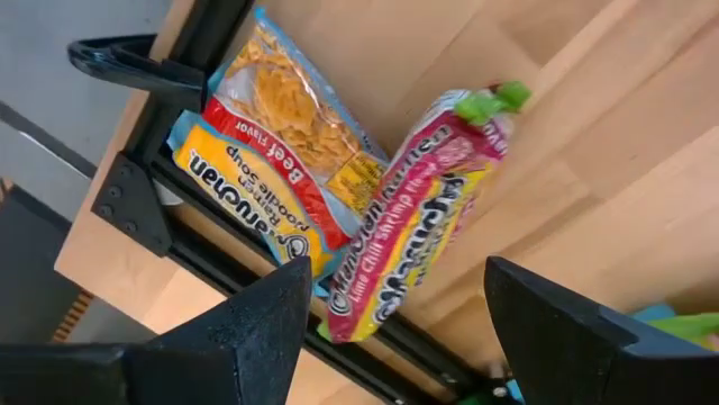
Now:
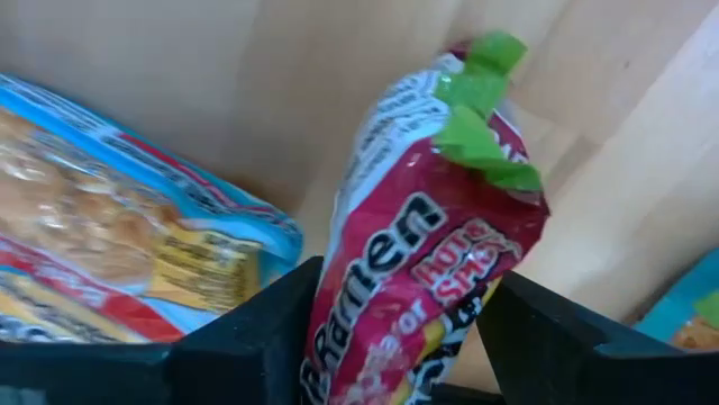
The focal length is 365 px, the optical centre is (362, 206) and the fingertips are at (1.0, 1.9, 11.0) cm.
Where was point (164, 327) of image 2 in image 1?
[321, 209]
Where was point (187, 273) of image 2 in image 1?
[359, 180]
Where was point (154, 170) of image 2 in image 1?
[352, 120]
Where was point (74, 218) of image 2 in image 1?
[316, 130]
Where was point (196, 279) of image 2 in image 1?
[360, 185]
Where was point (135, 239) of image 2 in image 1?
[342, 151]
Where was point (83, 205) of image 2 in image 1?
[324, 124]
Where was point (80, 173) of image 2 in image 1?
[324, 108]
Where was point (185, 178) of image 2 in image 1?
[362, 130]
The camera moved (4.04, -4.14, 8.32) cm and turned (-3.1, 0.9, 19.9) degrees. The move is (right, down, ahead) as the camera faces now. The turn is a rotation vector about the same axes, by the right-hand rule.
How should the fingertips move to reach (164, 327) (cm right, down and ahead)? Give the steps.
Match in image 1: (321, 209)
Lens distortion: small
Without the rotation = (321, 209) rotated by (3.1, -0.9, -19.9) degrees = (315, 204)
Disparity in x = 315 - 164 = 151 px
Pixels from centre = 315 - 362 = -47 px
Depth = (focal length × move right - pixels from centre × move ahead) / disparity = (365 × 4.04 - (-47) × 8.32) / 151 = (1474.6 - (-391.04)) / 151 = 1865.64 / 151 = 12.4 cm
Right of the camera = (x - centre x) × depth / focal length = (164 - 362) × 12.4 / 365 = -6.7 cm
Down from the camera = (y - centre y) × depth / focal length = (327 - 206) × 12.4 / 365 = 4.1 cm
From the fingertips = (right, down, depth) - fingertips = (-6.7, 4.1, 12.4) - (1.0, 1.9, 11.0) = (-7.7, 2.2, 1.4) cm
If I closed now, would that point be between the fingertips? no
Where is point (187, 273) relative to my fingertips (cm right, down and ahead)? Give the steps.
Match in image 1: (359, 180)
Lens distortion: small
Without the rotation = (359, 180) rotated by (3.1, -0.9, -19.9) degrees = (341, 164)
Disparity in x = 341 - 187 = 154 px
Pixels from centre = 341 - 362 = -21 px
Depth = (focal length × move right - pixels from centre × move ahead) / disparity = (365 × 4.04 - (-21) × 8.32) / 154 = (1474.6 - (-174.72)) / 154 = 1649.32 / 154 = 10.7 cm
Right of the camera = (x - centre x) × depth / focal length = (187 - 362) × 10.7 / 365 = -5.1 cm
Down from the camera = (y - centre y) × depth / focal length = (273 - 206) × 10.7 / 365 = 2.0 cm
From the fingertips = (right, down, depth) - fingertips = (-5.1, 2.0, 10.7) - (1.0, 1.9, 11.0) = (-6.1, 0.1, -0.3) cm
If I closed now, would that point be between the fingertips? no
